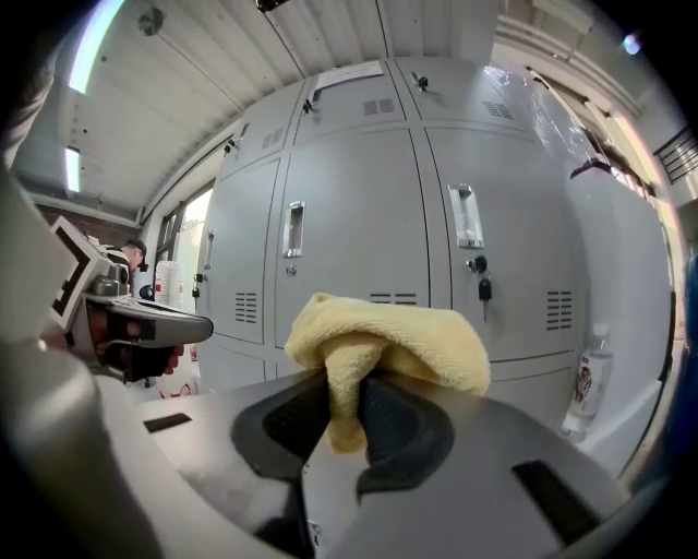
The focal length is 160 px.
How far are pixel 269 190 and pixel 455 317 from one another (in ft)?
1.27

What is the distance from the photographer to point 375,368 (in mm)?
93

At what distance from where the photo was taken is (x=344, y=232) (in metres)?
0.26

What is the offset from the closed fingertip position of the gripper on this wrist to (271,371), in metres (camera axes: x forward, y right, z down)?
(0.173, -0.144, 0.118)

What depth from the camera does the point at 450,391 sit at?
0.197ft

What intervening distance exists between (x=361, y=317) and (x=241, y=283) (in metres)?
0.32

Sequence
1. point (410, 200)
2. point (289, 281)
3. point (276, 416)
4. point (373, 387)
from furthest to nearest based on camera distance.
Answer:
1. point (289, 281)
2. point (410, 200)
3. point (373, 387)
4. point (276, 416)

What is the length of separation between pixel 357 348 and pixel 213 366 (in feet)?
1.55

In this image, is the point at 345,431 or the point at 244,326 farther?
the point at 244,326

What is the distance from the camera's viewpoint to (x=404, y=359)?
8.5 centimetres

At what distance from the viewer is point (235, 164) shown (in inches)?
14.15

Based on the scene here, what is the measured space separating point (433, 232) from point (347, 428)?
0.808 feet

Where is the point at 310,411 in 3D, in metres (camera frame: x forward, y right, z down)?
(0.072, -0.020, 0.066)

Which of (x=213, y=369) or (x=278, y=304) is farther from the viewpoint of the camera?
(x=213, y=369)

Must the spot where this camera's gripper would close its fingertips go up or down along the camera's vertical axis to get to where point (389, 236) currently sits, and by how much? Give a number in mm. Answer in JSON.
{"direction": "up", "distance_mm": 122}

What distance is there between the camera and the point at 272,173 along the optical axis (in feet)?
1.02

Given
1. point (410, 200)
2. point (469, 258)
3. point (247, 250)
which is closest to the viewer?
point (469, 258)

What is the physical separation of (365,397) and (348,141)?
15.19 inches

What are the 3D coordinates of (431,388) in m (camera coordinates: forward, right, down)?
(0.066, 0.039, 0.050)

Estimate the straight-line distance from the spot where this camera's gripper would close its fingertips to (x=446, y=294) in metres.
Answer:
0.18

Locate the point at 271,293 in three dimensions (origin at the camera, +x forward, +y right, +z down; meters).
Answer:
(0.287, -0.144, 0.019)

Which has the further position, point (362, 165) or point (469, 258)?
point (362, 165)

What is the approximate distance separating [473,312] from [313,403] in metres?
0.23

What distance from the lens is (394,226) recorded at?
234mm

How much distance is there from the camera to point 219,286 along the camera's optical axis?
0.33 meters

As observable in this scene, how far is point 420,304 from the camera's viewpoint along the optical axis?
218mm

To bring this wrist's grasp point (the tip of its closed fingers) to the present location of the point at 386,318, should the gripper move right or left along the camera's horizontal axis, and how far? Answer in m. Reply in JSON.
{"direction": "right", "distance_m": 0.027}
